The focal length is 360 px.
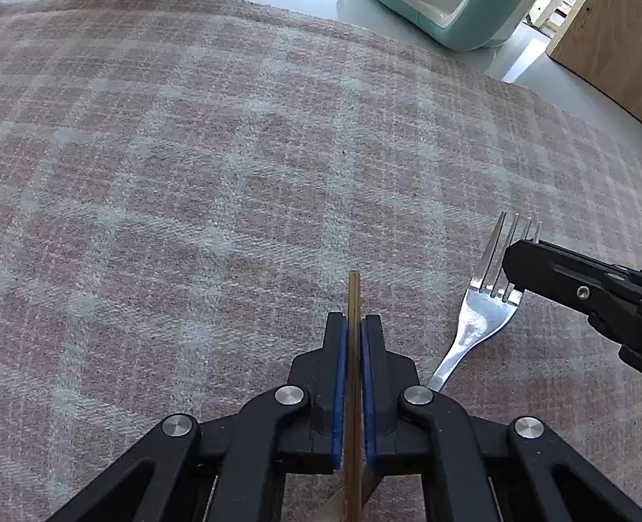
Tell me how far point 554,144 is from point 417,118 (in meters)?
0.129

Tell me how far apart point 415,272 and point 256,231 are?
0.236 ft

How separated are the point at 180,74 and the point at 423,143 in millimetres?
143

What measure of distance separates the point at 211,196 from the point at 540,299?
6.82 inches

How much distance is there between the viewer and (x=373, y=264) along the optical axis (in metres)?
0.153

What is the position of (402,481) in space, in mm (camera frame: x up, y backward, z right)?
(-88, -121, 30)

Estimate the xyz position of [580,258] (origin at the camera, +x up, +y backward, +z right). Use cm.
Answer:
(-0.1, -11.0, 9.8)

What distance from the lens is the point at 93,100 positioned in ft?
0.493

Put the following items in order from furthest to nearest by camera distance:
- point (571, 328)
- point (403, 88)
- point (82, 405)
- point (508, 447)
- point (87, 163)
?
1. point (403, 88)
2. point (571, 328)
3. point (87, 163)
4. point (82, 405)
5. point (508, 447)

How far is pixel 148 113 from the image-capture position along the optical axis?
0.509 feet

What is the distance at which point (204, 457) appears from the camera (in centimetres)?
6.8

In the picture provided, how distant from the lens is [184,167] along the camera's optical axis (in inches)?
5.88

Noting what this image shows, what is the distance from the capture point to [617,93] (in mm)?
319

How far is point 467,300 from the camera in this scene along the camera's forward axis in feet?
0.490

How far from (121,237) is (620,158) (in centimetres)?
41.6

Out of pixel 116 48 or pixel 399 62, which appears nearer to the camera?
pixel 116 48

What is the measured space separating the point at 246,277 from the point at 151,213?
0.161ft

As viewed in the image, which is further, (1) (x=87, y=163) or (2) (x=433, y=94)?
(2) (x=433, y=94)

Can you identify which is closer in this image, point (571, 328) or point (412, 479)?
point (412, 479)

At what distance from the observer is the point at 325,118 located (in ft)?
0.585

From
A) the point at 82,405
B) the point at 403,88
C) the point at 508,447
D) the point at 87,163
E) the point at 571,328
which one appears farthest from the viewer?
the point at 403,88

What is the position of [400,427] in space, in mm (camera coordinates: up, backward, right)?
(-38, -74, 17)

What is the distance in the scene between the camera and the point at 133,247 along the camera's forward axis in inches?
5.17
